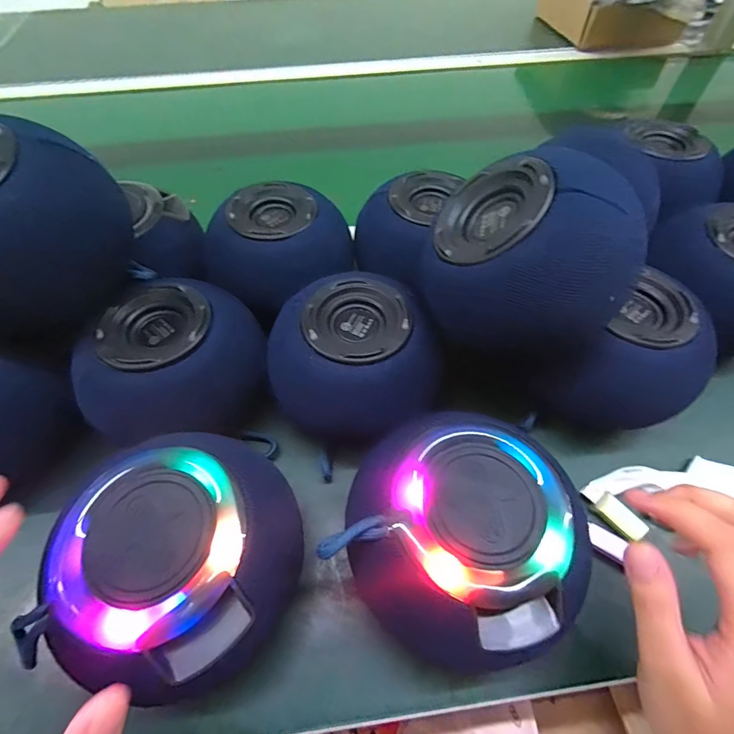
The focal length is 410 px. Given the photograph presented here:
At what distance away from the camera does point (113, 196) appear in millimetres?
278

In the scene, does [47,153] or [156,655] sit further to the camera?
[47,153]

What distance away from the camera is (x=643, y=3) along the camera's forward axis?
0.673 m

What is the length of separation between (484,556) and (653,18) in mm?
975

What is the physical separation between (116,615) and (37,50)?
4.111 feet

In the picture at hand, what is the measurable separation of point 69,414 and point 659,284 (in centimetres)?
44.3

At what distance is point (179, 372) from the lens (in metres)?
0.266

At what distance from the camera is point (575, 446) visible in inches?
13.49

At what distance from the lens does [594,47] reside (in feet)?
2.455

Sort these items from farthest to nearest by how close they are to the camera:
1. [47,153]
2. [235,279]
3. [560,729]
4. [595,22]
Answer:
1. [560,729]
2. [595,22]
3. [235,279]
4. [47,153]

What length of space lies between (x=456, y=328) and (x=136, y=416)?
22.9 centimetres

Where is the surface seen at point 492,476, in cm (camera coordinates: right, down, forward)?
(6.7, 5.8, 22.2)

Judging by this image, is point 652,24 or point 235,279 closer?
point 235,279

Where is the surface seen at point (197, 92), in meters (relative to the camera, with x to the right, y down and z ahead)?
(-0.306, -0.497, 0.725)

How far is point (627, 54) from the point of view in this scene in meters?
0.767

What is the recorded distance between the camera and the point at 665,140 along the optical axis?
415 millimetres

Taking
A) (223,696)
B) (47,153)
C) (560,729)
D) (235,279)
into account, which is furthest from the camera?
(560,729)

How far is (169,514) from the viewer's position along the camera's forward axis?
20.8 cm

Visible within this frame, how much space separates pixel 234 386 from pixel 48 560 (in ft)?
0.471

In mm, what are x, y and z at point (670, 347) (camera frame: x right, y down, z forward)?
(200, -13, 277)

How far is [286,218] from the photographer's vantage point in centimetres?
35.8

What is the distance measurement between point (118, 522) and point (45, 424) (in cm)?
15.0

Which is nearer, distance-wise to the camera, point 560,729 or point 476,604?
point 476,604
